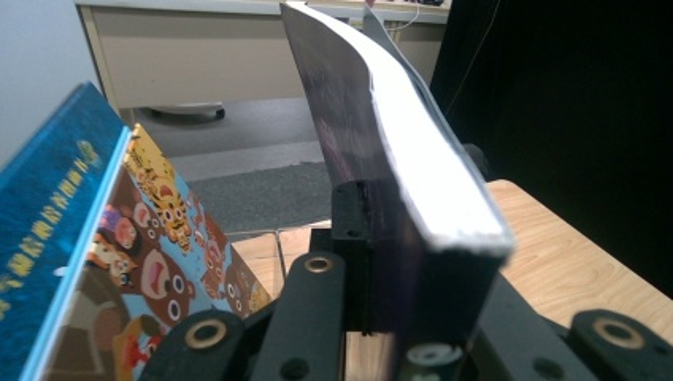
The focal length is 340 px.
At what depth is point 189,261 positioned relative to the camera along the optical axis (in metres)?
0.232

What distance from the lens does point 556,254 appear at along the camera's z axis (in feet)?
1.834

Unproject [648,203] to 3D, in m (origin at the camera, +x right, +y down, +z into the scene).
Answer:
(0.990, 0.045, 1.080)

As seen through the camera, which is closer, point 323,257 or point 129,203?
point 323,257

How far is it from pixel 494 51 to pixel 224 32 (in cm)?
106.2

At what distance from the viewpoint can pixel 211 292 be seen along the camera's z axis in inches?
9.85

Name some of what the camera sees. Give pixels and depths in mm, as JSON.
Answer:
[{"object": "blue book", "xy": [48, 207], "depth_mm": 146}, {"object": "colourful picture book", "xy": [159, 238], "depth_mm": 206}]

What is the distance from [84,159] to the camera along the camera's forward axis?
17.9 cm

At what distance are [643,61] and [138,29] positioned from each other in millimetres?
1603

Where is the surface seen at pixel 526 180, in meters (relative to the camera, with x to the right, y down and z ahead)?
(0.842, -0.042, 1.515)

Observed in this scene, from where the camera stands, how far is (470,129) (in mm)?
1662

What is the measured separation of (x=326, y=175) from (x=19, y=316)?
1531 millimetres

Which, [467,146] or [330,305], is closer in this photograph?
[330,305]

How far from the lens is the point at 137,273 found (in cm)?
17.5

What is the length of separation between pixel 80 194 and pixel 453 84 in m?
1.504

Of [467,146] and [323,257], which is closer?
[323,257]

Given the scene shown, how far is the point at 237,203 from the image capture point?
1401 mm

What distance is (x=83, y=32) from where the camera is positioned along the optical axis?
1056mm
